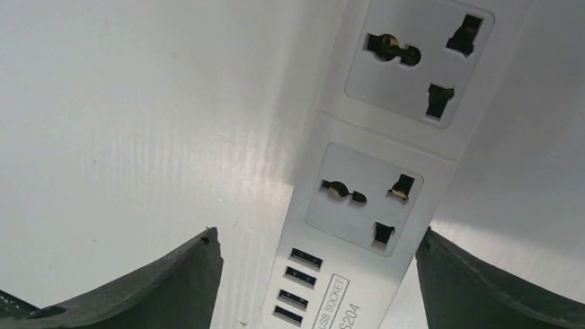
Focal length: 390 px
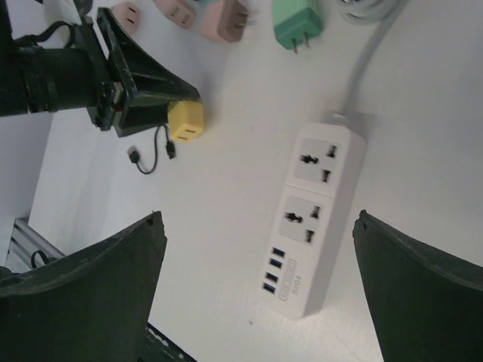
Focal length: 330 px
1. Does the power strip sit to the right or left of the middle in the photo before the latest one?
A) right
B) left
A
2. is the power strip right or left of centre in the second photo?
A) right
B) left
A
